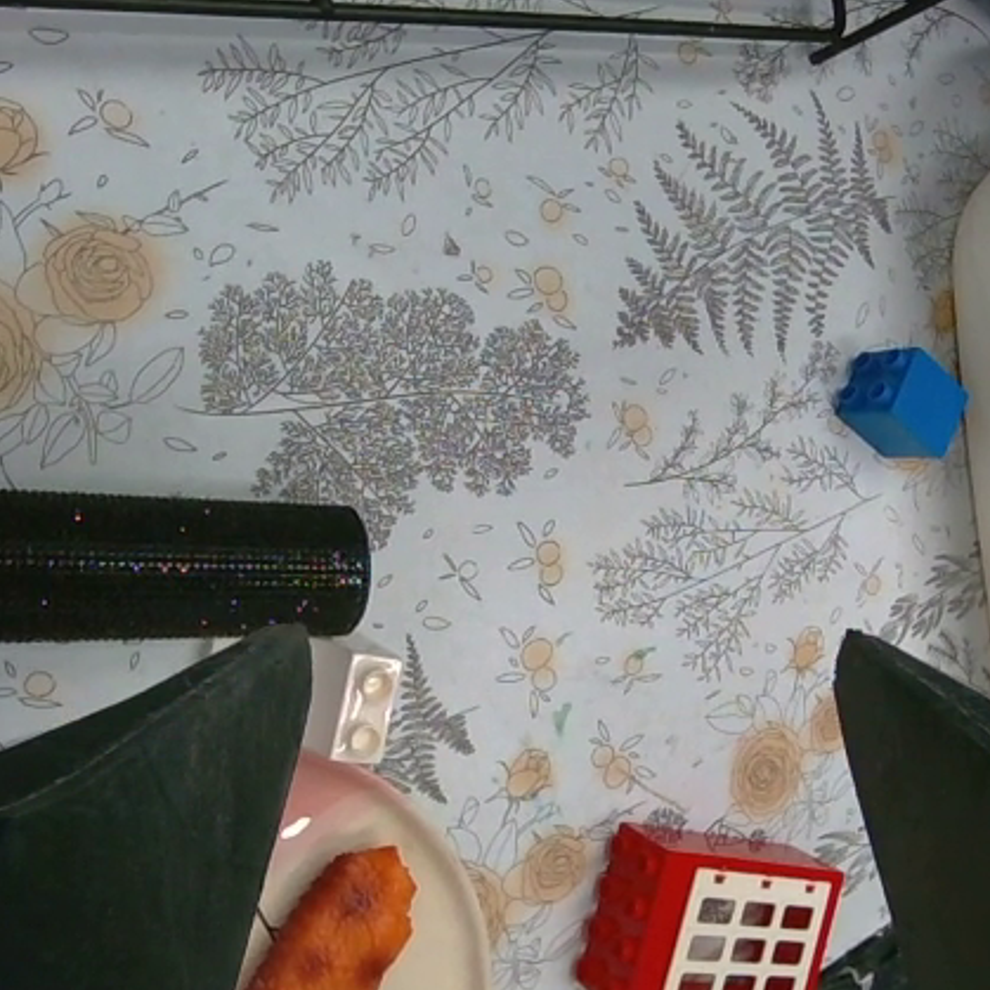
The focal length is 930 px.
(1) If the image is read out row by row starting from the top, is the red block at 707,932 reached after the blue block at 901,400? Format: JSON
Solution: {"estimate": "yes"}
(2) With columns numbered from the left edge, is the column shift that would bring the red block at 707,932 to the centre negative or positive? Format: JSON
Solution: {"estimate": "negative"}
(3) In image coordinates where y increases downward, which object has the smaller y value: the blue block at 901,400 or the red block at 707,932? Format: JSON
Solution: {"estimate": "the blue block"}
